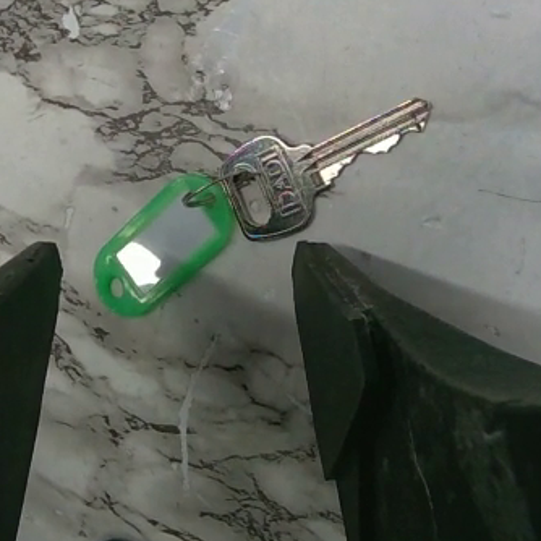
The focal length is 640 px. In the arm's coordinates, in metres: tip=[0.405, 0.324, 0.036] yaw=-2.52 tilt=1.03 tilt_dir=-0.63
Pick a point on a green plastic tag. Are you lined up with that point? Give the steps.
Green plastic tag: pixel (167, 238)
Spot straight below the gripper: (211, 251)
Error right in the picture ~ -0.012 m
Error up in the picture ~ 0.004 m
Picture right, in the arm's axes = (cos(yaw), sin(yaw)) = (cos(-2.52), sin(-2.52)) = (-0.813, -0.582)
Picture up, in the arm's axes = (-sin(yaw), cos(yaw)) = (0.582, -0.813)
Move = error right * picture right + error up * picture up = -0.012 * (-0.813, -0.582) + 0.004 * (0.582, -0.813) = (0.012, 0.004) m
New position = tip + move = (0.405, 0.324) + (0.012, 0.004) = (0.417, 0.328) m
Distance to move = sqrt(0.012**2 + 0.004**2) = 0.013 m
Lined up (within 0.02 m)? 0.013 < 0.02, so yes
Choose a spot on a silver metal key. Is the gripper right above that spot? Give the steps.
Silver metal key: pixel (290, 174)
Spot straight below the gripper: (211, 251)
Error right in the picture ~ 0.023 m
Error up in the picture ~ 0.019 m
Picture right, in the arm's axes = (cos(yaw), sin(yaw)) = (cos(-2.52), sin(-2.52)) = (-0.813, -0.582)
Picture up, in the arm's axes = (-sin(yaw), cos(yaw)) = (0.582, -0.813)
Move = error right * picture right + error up * picture up = 0.023 * (-0.813, -0.582) + 0.019 * (0.582, -0.813) = (-0.008, -0.029) m
New position = tip + move = (0.405, 0.324) + (-0.008, -0.029) = (0.397, 0.295) m
Distance to move = sqrt((-0.008)**2 + (-0.029)**2) = 0.030 m
Lined up (within 0.02 m)? 0.030 >= 0.02, so no
